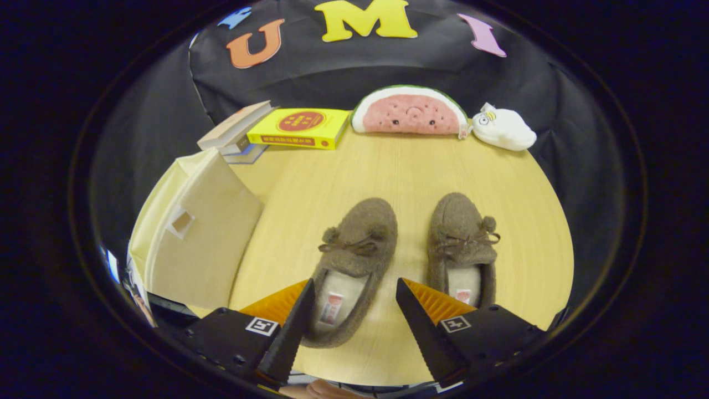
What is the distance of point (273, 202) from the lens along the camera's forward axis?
0.311m

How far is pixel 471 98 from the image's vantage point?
0.496 metres

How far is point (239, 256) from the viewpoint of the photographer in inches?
9.27

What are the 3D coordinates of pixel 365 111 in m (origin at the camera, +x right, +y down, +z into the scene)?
(0.015, -0.253, 0.380)

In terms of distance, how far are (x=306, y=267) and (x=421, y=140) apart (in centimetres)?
41.4

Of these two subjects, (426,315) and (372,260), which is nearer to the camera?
(426,315)

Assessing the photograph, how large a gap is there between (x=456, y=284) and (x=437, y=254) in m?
0.050

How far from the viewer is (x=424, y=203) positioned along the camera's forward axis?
11.50 inches

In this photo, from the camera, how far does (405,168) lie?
35.3cm

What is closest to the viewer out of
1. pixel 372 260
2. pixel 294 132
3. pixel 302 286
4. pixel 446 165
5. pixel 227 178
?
pixel 302 286

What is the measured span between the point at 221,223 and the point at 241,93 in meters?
0.829

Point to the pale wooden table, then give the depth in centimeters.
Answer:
(399, 166), 35.7 centimeters

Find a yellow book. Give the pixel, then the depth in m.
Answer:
[299,127], 0.404 m

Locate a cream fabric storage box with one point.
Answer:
(194,244)

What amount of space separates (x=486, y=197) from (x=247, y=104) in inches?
40.38

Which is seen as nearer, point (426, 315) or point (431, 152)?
point (426, 315)

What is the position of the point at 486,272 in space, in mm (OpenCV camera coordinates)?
(153, 96, 158)

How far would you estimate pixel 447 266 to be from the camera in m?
0.174

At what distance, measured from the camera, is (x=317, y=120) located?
42.6 cm

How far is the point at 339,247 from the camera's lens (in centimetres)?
17.1
